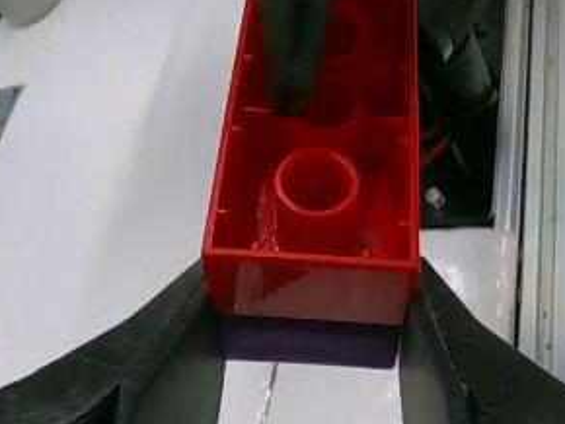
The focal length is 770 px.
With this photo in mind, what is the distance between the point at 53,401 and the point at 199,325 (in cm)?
3.8

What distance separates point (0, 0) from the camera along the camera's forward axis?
817 millimetres

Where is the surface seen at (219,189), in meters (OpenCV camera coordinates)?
(-0.009, -0.004, 0.118)

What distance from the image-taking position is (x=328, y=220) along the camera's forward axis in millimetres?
115

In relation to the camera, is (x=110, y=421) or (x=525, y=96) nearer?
(x=110, y=421)

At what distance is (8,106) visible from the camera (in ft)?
2.56

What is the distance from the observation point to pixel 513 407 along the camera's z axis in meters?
0.07

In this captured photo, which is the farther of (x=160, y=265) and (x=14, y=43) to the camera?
(x=14, y=43)

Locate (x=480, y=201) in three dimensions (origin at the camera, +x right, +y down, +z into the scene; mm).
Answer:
(123, -7, 466)

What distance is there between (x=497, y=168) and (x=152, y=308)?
1.295ft

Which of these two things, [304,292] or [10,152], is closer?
[304,292]

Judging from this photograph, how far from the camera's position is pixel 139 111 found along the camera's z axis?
26.58 inches

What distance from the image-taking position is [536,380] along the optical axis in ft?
0.28

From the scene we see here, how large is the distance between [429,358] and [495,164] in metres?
0.40

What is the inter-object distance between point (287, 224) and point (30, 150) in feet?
2.14

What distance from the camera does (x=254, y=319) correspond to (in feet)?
0.42

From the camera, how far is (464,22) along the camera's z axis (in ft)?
1.35

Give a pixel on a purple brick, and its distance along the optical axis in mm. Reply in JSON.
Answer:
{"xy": [310, 343], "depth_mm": 129}

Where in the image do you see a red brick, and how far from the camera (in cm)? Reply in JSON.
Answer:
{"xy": [316, 150], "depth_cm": 12.0}
